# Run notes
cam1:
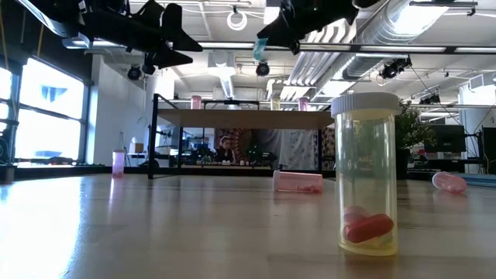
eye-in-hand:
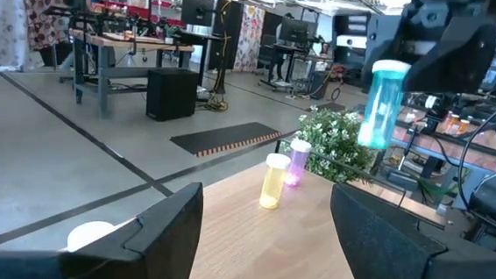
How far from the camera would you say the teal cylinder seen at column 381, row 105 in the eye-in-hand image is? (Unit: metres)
0.194 m.
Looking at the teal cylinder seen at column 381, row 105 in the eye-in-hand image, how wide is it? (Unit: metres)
0.021 m.
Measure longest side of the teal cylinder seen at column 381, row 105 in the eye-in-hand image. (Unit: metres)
0.063 m.
